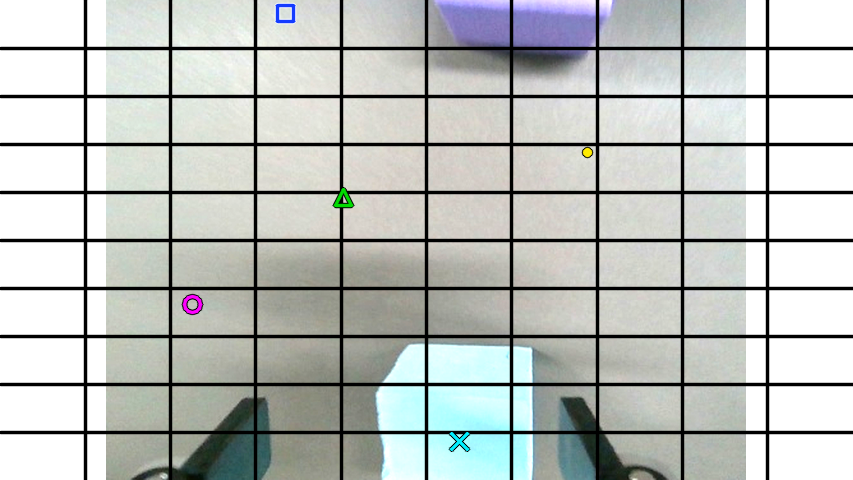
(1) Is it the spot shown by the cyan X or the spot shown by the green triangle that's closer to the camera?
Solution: the spot shown by the cyan X
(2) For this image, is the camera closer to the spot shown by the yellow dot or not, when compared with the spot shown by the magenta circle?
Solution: yes
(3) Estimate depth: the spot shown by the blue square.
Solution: about 9.7 inches
